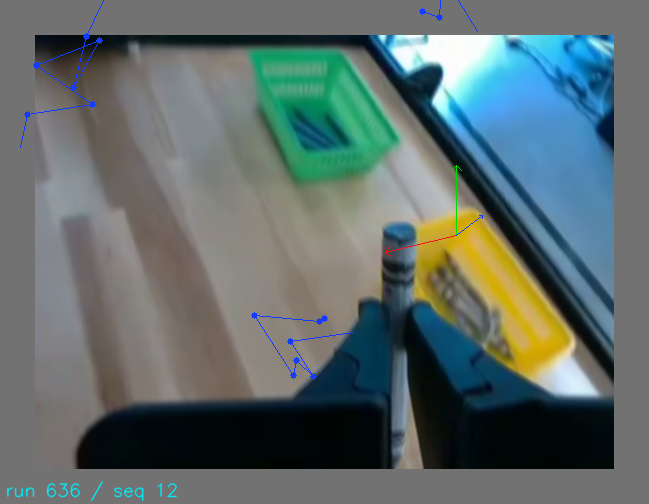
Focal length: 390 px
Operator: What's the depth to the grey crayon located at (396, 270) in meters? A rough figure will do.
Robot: 0.10
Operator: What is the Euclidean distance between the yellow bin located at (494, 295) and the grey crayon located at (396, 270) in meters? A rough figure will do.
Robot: 0.30
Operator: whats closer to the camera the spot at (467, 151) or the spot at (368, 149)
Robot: spot at (368, 149)
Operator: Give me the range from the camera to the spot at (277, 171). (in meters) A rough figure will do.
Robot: 0.41
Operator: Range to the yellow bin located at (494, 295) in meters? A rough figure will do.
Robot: 0.36
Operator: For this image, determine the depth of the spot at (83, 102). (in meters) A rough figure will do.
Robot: 0.40
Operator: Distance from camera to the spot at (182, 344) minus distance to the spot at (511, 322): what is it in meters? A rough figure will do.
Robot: -0.05
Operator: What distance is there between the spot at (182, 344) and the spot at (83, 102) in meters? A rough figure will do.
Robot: 0.26
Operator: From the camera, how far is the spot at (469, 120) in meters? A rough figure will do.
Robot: 2.17
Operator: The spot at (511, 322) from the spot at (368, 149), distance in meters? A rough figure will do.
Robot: 0.22
